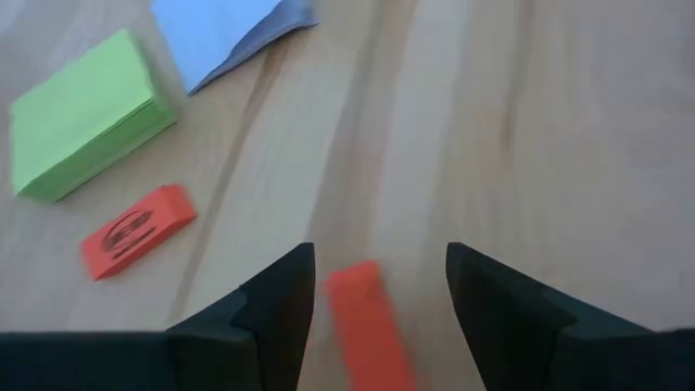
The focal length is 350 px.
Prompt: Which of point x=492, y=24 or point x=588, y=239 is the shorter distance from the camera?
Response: Point x=588, y=239

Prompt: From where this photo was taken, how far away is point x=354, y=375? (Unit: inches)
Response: 4.8 inches

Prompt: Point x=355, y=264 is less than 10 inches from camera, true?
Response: Yes

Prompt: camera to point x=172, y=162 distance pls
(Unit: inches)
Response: 6.5 inches

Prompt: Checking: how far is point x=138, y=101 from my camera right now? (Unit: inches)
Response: 6.2 inches

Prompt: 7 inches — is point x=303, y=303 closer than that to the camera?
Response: Yes

